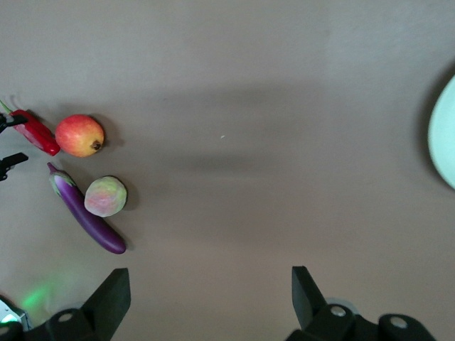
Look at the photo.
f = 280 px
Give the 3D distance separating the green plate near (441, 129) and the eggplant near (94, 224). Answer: About 63.0 cm.
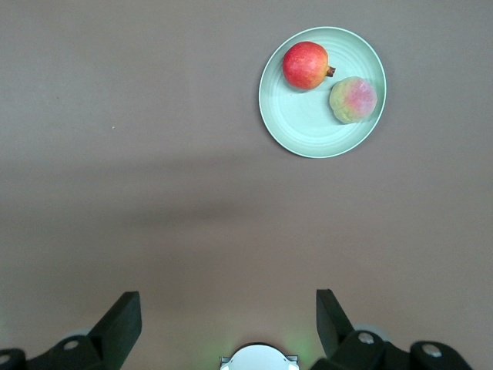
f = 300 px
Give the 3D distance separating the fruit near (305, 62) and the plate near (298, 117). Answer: About 11.1 cm.
